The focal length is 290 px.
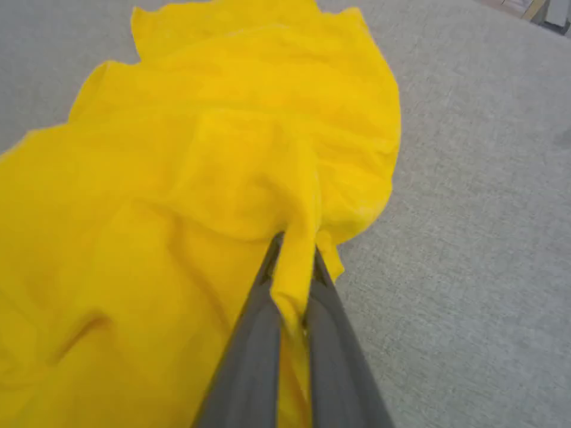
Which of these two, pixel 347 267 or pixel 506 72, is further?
pixel 506 72

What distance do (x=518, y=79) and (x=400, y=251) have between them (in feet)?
0.478

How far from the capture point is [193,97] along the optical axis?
0.526ft

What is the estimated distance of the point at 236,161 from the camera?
5.44 inches

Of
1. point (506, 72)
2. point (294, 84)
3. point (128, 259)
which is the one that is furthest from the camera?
point (506, 72)

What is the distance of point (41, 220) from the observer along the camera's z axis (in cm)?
13.9

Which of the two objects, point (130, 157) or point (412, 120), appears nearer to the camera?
point (130, 157)

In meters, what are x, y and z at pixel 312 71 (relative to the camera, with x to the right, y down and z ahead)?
(0.016, -0.082, 0.166)

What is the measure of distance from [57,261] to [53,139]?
62 mm

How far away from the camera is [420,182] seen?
16.0 cm

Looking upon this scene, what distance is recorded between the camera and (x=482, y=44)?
0.197 meters

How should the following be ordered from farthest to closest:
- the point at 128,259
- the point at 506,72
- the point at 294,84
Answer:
1. the point at 506,72
2. the point at 294,84
3. the point at 128,259

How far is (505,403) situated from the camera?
0.127 metres

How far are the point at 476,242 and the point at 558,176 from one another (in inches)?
2.65

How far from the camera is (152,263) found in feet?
0.433

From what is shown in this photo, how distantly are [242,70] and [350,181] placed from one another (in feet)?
0.299

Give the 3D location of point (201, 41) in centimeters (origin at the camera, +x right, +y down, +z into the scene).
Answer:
(-5.1, -10.6, 17.6)

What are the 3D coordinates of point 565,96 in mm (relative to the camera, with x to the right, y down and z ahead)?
(180, -76, 181)

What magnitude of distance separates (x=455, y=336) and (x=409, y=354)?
0.076ft

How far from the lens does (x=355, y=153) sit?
146mm

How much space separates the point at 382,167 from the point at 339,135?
0.089 feet

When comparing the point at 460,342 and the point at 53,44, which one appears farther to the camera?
the point at 53,44

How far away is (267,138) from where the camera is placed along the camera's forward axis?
0.140 m
